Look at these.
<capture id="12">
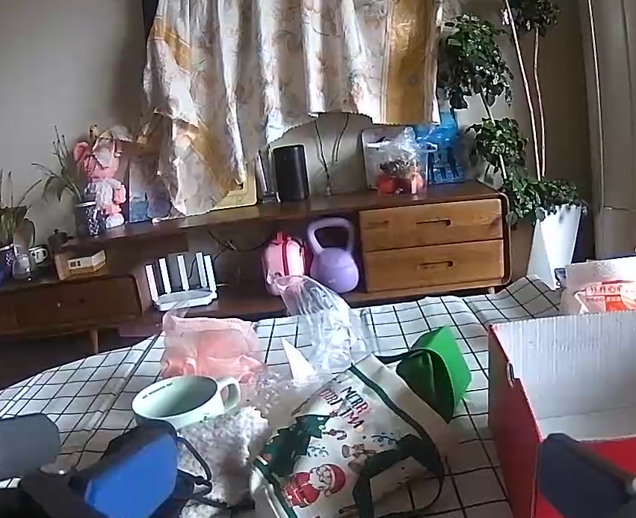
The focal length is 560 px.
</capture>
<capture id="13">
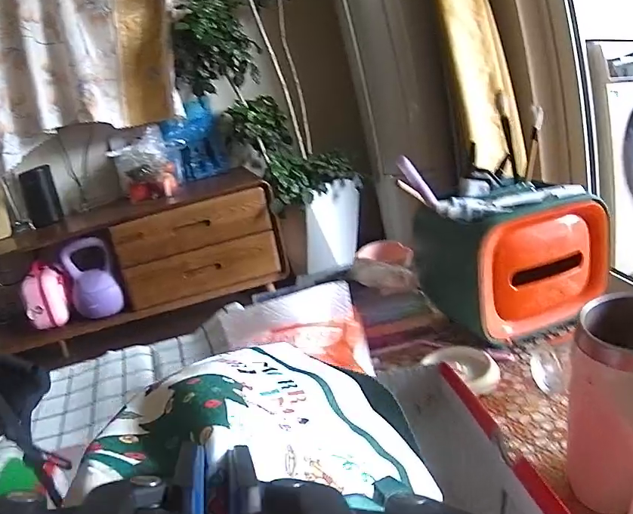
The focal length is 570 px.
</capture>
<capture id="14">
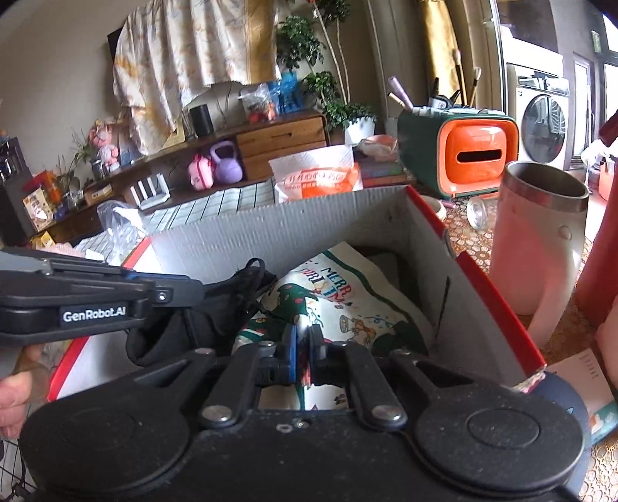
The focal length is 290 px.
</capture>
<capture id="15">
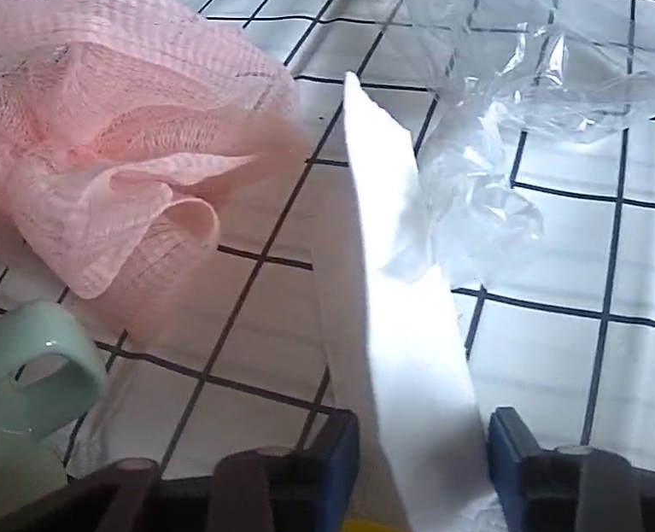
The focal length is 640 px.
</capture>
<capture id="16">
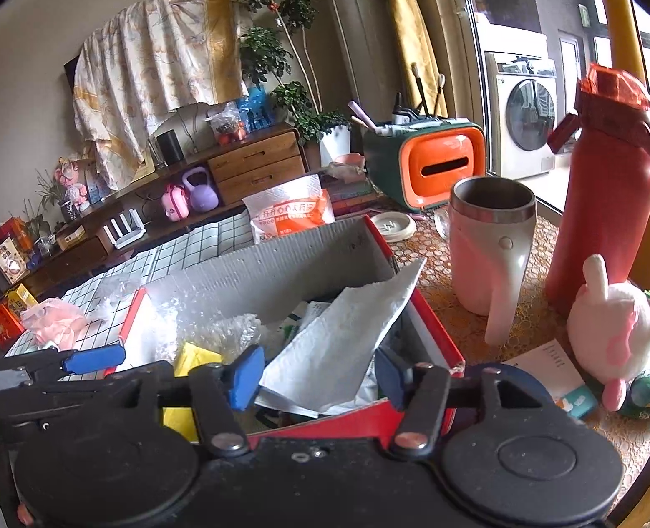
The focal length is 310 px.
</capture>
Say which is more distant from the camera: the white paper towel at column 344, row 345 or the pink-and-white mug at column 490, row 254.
the pink-and-white mug
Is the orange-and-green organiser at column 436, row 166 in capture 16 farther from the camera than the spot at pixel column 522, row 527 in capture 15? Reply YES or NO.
YES
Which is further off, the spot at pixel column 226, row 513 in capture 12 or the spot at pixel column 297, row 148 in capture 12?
the spot at pixel column 297, row 148 in capture 12
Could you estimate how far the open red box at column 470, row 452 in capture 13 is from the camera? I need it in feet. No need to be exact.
1ft
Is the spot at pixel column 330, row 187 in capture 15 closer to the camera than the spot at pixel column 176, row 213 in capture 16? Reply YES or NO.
YES
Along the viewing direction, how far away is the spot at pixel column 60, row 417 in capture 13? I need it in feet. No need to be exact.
2ft
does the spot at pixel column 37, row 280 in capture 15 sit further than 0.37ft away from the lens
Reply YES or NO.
YES
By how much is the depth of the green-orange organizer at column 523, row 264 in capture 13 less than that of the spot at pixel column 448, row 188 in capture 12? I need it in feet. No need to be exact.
5ft
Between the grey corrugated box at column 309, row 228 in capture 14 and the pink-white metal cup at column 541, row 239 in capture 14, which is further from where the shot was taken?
the grey corrugated box
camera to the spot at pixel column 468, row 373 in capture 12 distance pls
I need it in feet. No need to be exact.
2ft
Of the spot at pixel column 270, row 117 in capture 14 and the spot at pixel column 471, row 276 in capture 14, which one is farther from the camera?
the spot at pixel column 270, row 117 in capture 14
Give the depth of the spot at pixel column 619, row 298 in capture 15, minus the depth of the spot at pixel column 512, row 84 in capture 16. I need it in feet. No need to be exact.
-4ft
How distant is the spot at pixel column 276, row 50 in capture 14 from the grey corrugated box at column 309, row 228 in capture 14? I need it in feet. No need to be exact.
5ft
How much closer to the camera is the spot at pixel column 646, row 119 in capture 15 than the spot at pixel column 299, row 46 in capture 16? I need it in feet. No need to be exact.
4ft
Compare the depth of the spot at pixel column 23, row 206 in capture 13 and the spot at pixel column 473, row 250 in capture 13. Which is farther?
the spot at pixel column 23, row 206 in capture 13
